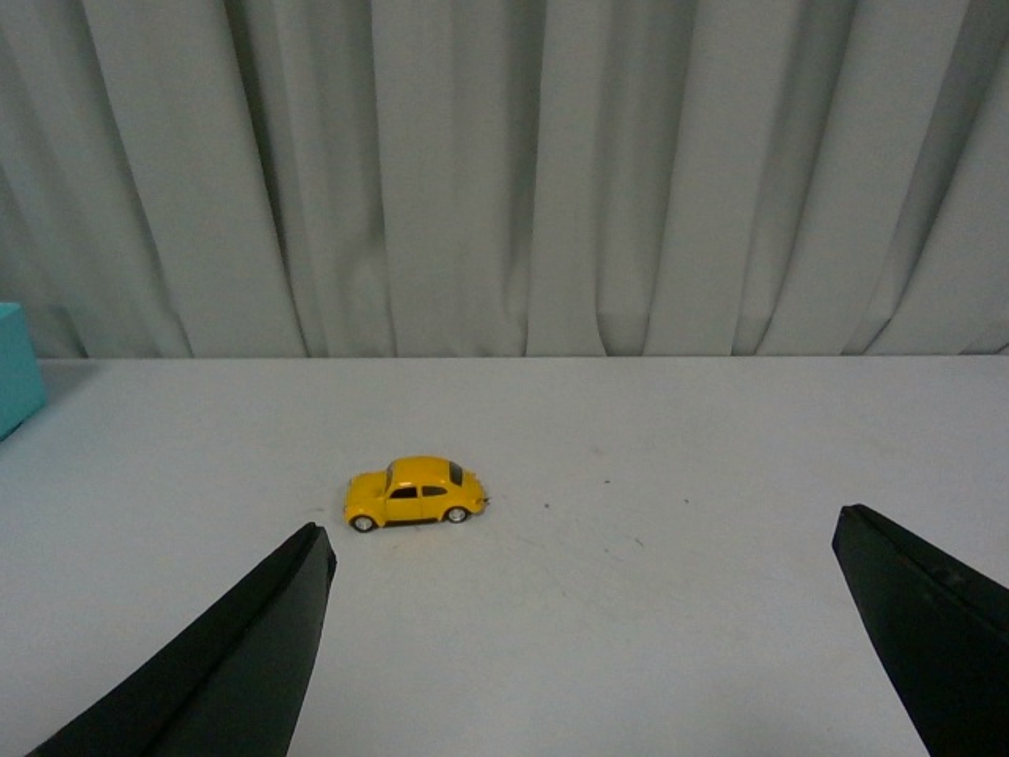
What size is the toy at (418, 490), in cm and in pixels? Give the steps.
Physical size ≈ 9.8 cm
Endpoints: (345, 498), (480, 485)
Apparent size = sqrt((480 - 345)^2 + (498 - 485)^2) = 136 px
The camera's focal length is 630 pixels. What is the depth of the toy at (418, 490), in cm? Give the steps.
Depth = focal length * physical size / apparent size = 630 * 9.8 / 136 = 45.4 cm
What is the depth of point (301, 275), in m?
0.621
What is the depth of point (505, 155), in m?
0.562
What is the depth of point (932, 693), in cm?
7.9
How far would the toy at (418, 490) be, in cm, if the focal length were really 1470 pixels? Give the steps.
Depth = focal length * physical size / apparent size = 1470 * 9.8 / 136 = 105.9 cm
